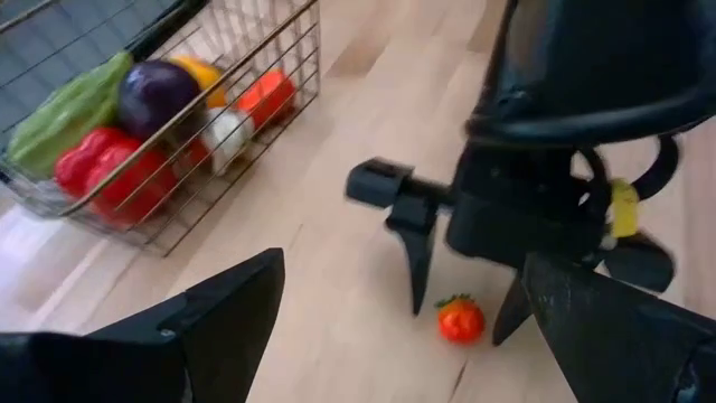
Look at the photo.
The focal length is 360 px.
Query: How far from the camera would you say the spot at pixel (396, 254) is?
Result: ~319 millimetres.
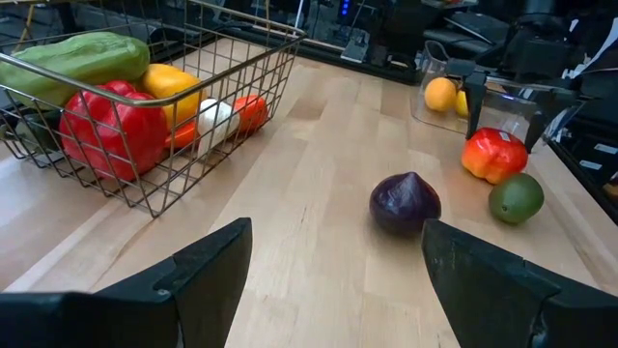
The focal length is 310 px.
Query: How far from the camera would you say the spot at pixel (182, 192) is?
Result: ~316 millimetres.
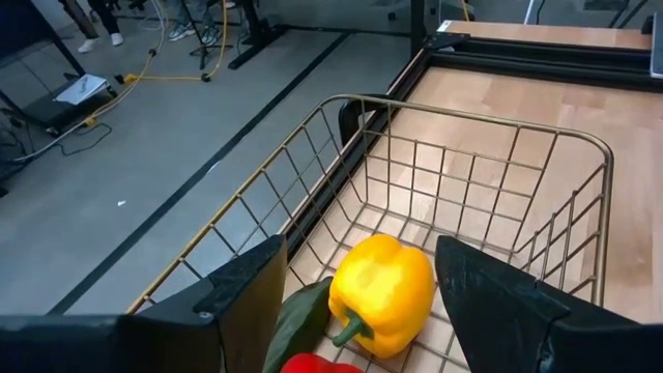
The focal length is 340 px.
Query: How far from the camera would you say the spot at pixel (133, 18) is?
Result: ~3458 millimetres.
